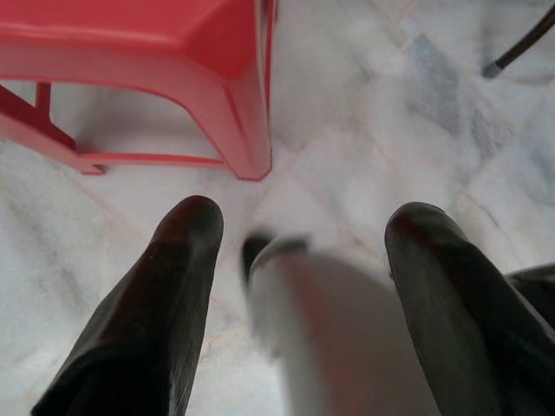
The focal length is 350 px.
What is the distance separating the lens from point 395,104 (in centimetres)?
65.1

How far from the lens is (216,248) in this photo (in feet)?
0.324

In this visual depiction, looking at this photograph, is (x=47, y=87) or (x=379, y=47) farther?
(x=379, y=47)

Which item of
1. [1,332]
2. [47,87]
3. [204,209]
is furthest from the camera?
[1,332]

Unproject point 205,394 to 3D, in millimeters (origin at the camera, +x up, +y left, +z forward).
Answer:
(-331, 136, 628)

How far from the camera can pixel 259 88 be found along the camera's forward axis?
0.942ft

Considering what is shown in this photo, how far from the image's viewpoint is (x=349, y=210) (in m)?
0.646

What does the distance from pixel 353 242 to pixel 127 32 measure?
1.750ft

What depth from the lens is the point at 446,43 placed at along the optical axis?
2.155 ft

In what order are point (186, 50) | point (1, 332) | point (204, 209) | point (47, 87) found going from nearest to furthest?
point (204, 209) < point (186, 50) < point (47, 87) < point (1, 332)

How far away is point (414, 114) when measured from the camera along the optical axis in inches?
25.74

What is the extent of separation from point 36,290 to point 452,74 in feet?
2.749

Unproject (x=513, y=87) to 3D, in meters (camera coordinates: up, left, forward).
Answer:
(0.234, -0.444, 0.670)

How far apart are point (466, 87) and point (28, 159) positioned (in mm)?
792

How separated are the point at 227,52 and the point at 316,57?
1.561ft

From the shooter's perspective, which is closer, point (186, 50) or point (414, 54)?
point (186, 50)

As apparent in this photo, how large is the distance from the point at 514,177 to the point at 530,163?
42 millimetres

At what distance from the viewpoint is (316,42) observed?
63.6 cm

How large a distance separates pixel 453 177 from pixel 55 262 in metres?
0.730

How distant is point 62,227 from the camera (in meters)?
0.600

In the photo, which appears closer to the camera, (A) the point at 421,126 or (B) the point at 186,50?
(B) the point at 186,50

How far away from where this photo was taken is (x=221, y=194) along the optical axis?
2.043 feet

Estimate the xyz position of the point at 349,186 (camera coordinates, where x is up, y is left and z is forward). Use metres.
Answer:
(0.041, -0.124, 0.646)
